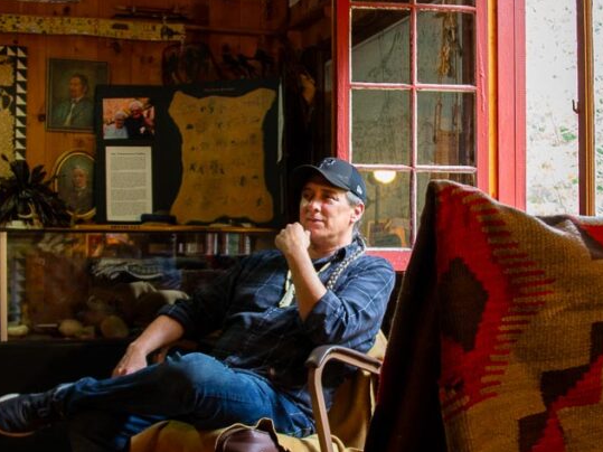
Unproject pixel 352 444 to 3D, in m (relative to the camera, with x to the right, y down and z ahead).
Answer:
(0.14, 0.60, 2.45)

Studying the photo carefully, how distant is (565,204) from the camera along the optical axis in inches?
207

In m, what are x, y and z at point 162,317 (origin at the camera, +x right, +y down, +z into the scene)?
(-0.44, 0.29, 2.85)

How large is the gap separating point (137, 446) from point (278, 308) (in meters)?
0.64

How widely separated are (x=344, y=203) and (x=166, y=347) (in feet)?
2.37

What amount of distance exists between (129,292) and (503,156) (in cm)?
161

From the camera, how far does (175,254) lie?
3.70 metres

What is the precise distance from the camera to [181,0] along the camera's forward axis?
17.5 feet

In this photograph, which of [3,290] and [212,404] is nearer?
[212,404]

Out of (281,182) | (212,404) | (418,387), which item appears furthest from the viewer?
(281,182)

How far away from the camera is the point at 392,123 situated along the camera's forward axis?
11.1 feet

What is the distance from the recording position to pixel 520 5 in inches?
138

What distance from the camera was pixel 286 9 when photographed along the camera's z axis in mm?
5246

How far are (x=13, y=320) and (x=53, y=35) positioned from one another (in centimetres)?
210

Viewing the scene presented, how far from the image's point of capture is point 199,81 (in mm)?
5231

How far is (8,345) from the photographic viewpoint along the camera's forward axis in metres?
3.60

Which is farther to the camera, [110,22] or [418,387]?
[110,22]

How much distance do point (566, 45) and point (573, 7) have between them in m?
0.23

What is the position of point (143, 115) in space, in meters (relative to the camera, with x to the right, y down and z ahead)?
(-0.87, -0.61, 5.02)

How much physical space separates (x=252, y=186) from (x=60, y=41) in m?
1.44

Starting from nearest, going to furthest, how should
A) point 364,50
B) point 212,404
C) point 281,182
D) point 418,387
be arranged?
point 418,387
point 212,404
point 364,50
point 281,182

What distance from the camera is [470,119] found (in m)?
3.40

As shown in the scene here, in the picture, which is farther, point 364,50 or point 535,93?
point 535,93
